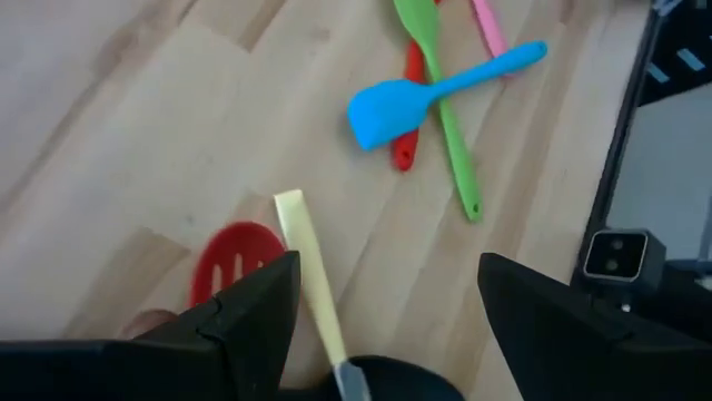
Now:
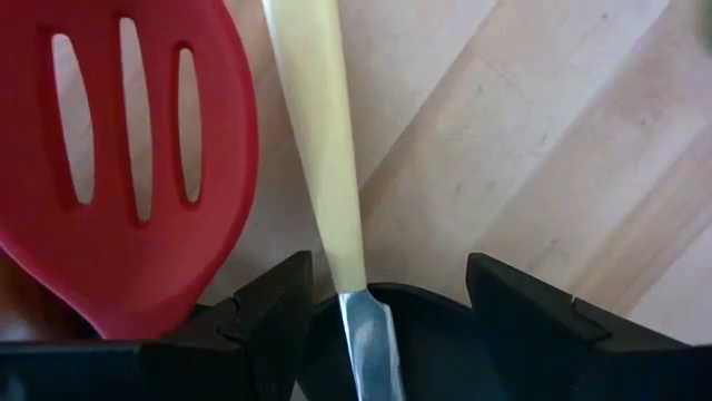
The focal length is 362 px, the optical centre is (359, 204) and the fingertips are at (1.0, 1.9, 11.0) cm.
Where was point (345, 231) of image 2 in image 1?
[330, 324]
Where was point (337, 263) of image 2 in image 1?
[329, 345]
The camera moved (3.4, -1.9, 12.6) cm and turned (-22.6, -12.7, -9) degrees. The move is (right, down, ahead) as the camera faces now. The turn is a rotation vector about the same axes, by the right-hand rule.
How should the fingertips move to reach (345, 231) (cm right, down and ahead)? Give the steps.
In image 1: (330, 324)
Lens distortion: small
Corrected for the turn = (330, 324) rotated by (22.6, 12.7, 9) degrees = (404, 178)
Parallax in x = 404 - 345 = 59 px
Pixels from centre = 404 - 359 = 45 px
Depth = (focal length × move right - pixels from centre × move ahead) / parallax = (362 × 3.4 - 45 × 12.6) / 59 = (1230.8 - 567) / 59 = 663.8 / 59 = 11.3 cm
Right of the camera = (x - centre x) × depth / focal length = (345 - 359) × 11.3 / 362 = -0.4 cm
Down from the camera = (y - centre y) × depth / focal length = (231 - 204) × 11.3 / 362 = 0.8 cm
Offset = (right, down, depth) - fingertips = (-0.4, 0.8, 11.3) - (1.0, 1.9, 11.0) = (-1.4, -1.1, 0.3) cm
Between the fingers? maybe
